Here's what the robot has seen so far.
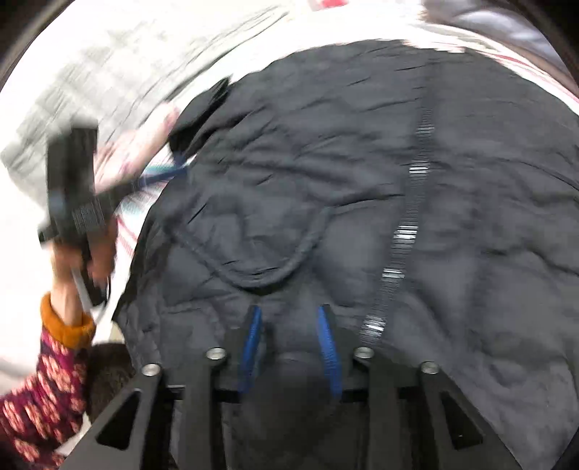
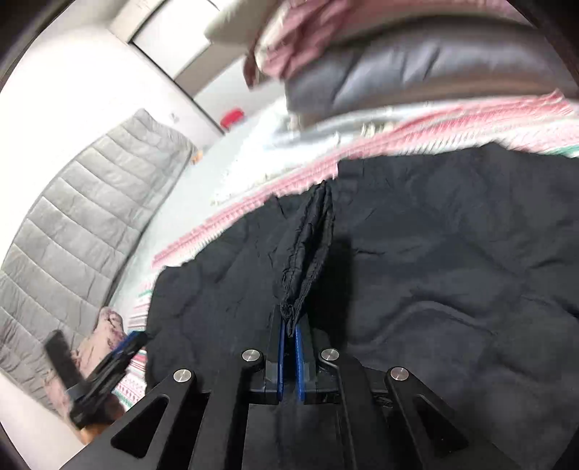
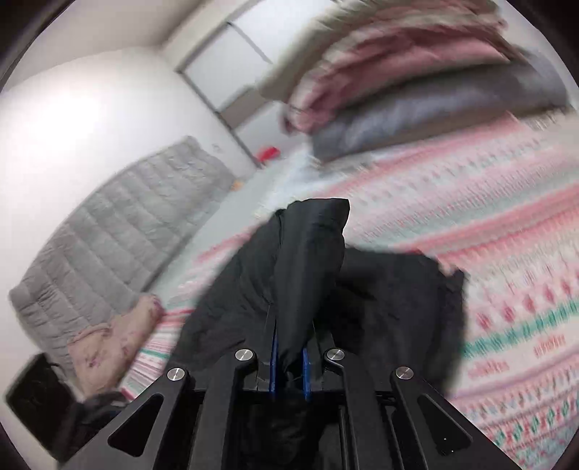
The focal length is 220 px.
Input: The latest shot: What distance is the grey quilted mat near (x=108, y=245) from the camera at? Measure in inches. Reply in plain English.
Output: It's 31.6 in away.
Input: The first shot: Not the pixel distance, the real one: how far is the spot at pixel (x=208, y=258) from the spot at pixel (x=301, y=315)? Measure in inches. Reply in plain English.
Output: Looks like 3.8 in.
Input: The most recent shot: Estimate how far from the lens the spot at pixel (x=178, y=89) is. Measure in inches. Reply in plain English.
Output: About 59.8 in from the camera.
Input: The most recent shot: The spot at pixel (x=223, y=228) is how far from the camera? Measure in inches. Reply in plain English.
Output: Looks like 38.1 in.
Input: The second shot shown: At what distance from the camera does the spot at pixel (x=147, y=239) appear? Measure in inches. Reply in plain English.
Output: The camera is 31.7 in from the spot at pixel (x=147, y=239).
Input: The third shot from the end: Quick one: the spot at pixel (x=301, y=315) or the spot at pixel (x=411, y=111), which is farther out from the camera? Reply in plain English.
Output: The spot at pixel (x=411, y=111) sits farther back.
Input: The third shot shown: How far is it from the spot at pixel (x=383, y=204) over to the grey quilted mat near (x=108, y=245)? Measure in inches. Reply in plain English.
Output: The distance is about 44.6 in.
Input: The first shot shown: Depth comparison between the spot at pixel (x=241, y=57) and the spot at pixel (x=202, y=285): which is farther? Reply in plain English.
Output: The spot at pixel (x=241, y=57) is further away.
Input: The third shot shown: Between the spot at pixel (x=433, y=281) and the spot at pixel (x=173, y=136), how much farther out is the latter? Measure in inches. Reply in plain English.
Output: The spot at pixel (x=173, y=136) is farther by 47.4 in.
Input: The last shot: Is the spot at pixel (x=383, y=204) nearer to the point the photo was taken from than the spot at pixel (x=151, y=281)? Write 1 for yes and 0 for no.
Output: 1
